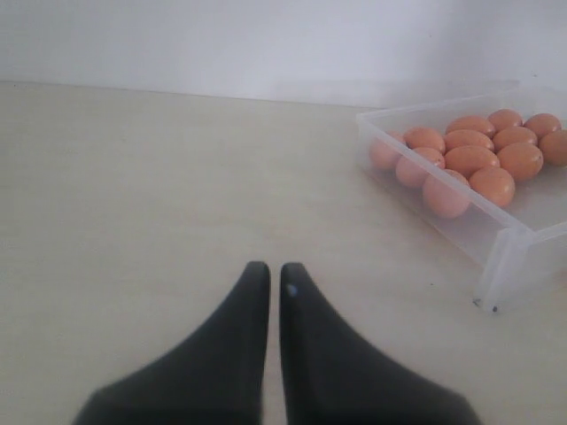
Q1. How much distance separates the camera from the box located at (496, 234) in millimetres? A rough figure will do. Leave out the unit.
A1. 320

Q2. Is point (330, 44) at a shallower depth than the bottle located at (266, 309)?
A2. Not in view.

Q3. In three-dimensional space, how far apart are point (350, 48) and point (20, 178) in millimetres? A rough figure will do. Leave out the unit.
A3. 454

